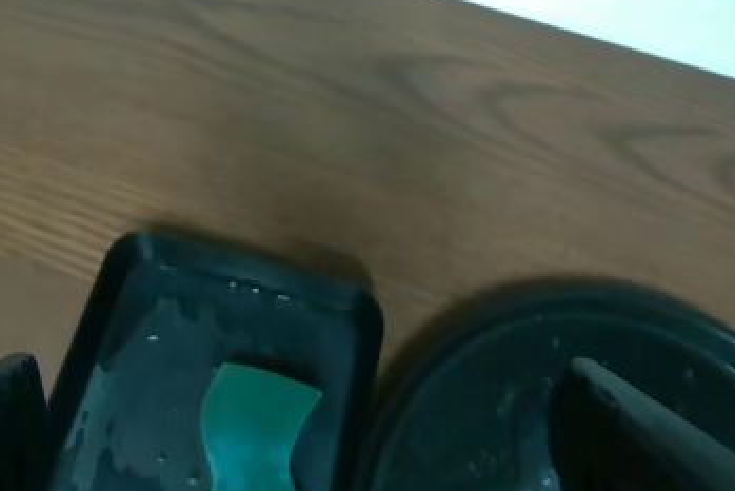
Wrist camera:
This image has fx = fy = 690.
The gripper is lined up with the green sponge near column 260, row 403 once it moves 2 centimetres left and 27 centimetres down.
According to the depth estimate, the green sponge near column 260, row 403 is 44 centimetres from the camera.
